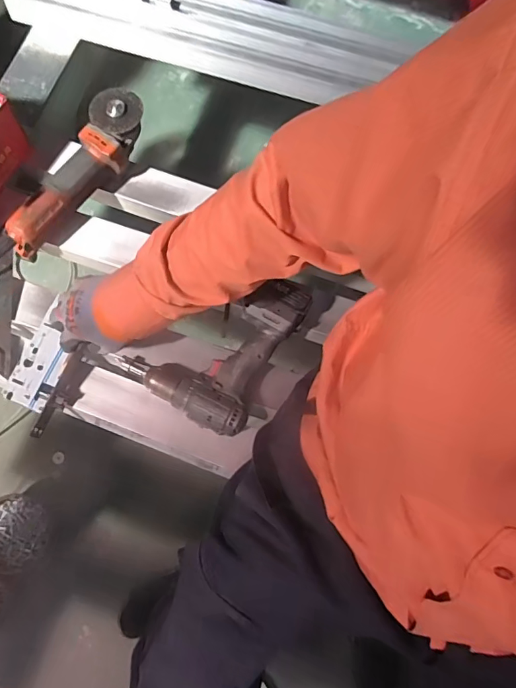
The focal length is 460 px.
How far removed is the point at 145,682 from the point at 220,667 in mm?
116

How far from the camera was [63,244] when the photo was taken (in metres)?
0.718

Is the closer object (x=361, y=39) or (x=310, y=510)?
(x=310, y=510)

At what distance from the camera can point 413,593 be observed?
394mm

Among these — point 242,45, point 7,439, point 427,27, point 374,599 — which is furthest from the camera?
point 427,27

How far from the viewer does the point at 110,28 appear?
0.897 metres

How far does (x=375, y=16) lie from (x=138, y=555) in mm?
2050

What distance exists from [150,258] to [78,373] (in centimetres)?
26.3

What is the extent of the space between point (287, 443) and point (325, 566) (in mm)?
132

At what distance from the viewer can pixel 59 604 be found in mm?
1026

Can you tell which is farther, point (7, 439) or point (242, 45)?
point (7, 439)

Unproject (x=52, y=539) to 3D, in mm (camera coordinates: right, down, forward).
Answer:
(-496, 472, 1057)

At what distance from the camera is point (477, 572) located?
1.078 ft

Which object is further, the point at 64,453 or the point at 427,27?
the point at 427,27

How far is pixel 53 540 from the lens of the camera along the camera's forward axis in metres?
1.057

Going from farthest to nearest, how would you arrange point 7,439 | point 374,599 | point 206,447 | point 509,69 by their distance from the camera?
point 7,439
point 206,447
point 374,599
point 509,69

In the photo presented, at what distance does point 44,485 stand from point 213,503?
431mm

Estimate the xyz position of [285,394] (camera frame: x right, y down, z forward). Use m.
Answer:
(0.040, 0.082, 0.728)

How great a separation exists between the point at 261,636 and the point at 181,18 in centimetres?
103.3

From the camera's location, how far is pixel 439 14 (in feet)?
6.134

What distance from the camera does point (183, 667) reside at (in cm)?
50.4

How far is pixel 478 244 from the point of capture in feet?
0.711

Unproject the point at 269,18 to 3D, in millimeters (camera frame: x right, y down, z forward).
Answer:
(18, -629, 925)
